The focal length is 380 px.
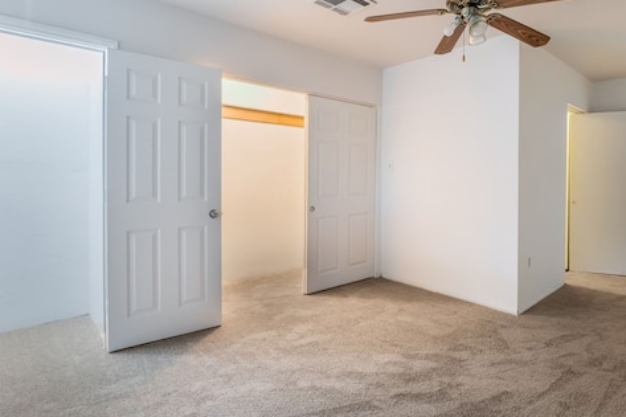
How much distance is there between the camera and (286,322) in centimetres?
339

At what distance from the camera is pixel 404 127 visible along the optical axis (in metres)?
4.35

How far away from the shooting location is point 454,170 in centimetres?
380

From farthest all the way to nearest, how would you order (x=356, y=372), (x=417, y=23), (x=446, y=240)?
(x=446, y=240) → (x=417, y=23) → (x=356, y=372)

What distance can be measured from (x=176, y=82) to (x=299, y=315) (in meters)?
2.22

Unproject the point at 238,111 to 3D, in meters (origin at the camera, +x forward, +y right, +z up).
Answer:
(4.66, -0.88, 1.19)

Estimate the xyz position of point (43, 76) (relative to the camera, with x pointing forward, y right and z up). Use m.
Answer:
(3.41, -2.25, 1.13)

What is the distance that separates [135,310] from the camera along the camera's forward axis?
2.99 meters

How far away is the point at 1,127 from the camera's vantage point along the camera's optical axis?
3.30 meters

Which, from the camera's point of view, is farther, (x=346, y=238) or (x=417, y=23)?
(x=346, y=238)

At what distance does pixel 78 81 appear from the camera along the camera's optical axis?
11.6ft

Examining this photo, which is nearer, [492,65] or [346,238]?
[492,65]

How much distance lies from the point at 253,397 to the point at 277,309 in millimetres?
1449

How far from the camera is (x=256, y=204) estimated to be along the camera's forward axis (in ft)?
16.2

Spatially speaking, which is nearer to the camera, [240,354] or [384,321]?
[240,354]

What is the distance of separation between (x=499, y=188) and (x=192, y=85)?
286 centimetres

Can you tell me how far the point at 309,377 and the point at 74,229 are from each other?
2554 mm

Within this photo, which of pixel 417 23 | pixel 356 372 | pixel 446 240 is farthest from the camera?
pixel 446 240

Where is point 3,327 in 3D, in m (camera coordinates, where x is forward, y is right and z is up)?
(3.36, -2.42, -0.93)

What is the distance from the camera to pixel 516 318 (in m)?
3.26

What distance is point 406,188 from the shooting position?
4.36 m

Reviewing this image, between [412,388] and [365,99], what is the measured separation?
3232mm

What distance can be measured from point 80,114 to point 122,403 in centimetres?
252
